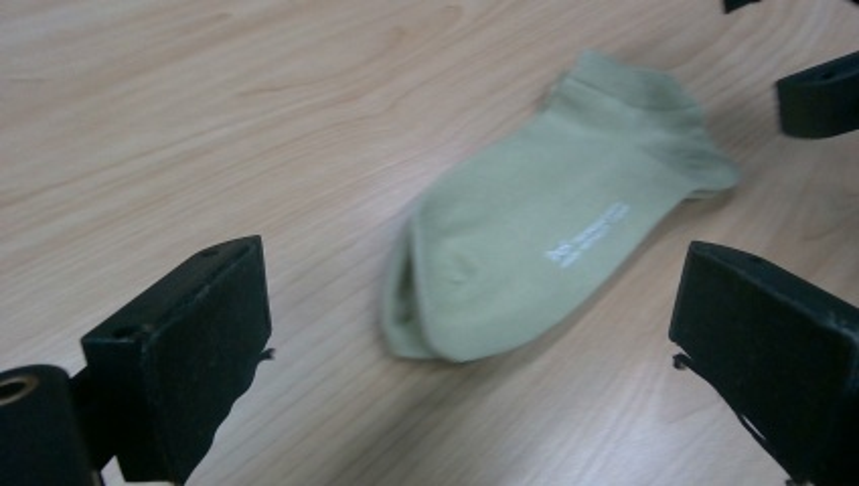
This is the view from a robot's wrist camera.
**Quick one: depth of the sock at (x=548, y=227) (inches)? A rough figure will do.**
8

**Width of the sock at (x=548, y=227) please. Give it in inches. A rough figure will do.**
3

